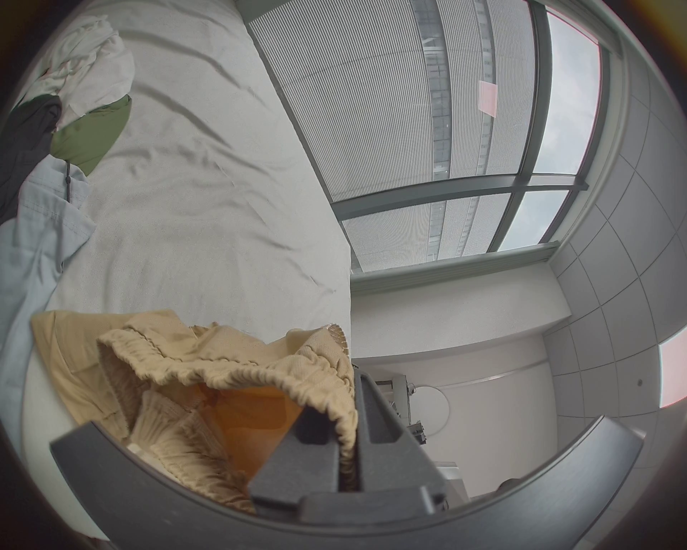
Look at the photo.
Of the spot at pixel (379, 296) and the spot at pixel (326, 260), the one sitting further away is the spot at pixel (379, 296).
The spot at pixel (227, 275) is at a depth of 36.1 cm.
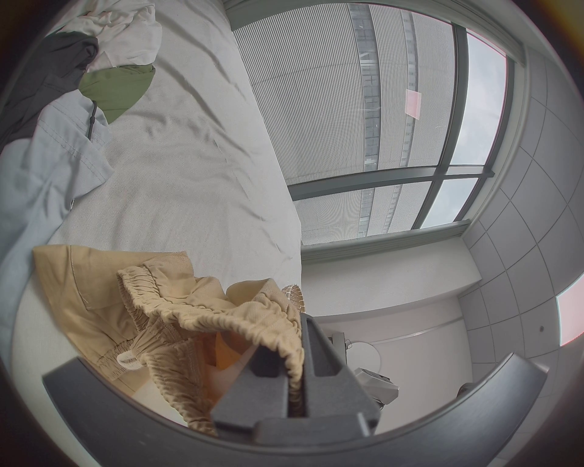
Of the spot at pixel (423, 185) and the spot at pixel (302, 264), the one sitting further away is the spot at pixel (302, 264).
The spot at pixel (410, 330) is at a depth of 184.6 cm.
